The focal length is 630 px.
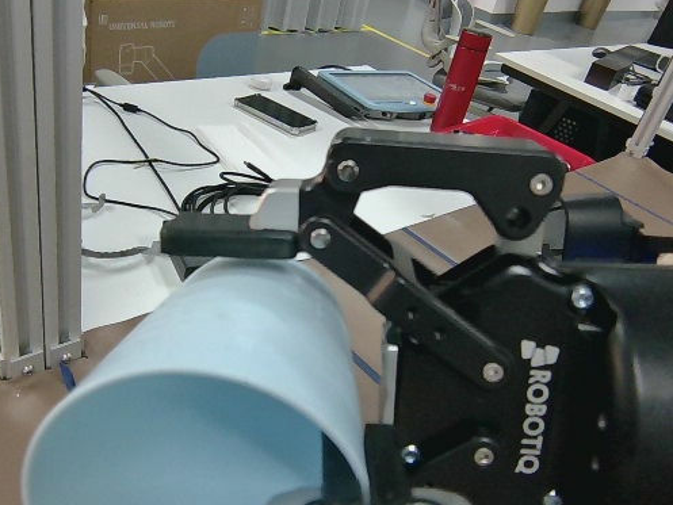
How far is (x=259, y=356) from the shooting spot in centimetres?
13.8

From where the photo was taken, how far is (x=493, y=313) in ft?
0.561

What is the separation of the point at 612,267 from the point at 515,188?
39 mm

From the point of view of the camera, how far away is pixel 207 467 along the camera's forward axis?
184 millimetres

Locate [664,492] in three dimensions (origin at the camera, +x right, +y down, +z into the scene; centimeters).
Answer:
(7.9, 5.8, 15.4)

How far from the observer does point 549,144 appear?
4.394 ft

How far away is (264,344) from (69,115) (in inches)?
12.76

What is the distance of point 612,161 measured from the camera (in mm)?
1215

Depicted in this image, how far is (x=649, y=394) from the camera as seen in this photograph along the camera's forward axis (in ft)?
0.497

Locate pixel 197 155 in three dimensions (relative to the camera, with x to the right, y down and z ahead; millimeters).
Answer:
(-235, -165, 1049)

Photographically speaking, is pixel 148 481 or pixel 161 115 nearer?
pixel 148 481

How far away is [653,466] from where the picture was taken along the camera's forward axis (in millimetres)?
152

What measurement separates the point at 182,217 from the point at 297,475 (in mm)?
84

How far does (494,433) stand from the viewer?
0.180 metres

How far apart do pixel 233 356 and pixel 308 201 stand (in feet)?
0.164

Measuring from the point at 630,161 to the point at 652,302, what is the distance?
1200 millimetres

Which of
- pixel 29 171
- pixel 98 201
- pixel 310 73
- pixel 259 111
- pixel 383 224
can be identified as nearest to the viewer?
pixel 29 171

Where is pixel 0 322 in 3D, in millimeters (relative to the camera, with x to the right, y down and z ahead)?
(-249, 52, 460)

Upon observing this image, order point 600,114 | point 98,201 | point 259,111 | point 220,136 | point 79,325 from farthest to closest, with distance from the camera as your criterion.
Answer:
point 600,114 → point 259,111 → point 220,136 → point 98,201 → point 79,325

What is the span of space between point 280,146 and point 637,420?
1.028m

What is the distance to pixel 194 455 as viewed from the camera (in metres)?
0.185

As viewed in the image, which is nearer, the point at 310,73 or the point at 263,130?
the point at 263,130

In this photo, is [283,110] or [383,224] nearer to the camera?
[383,224]
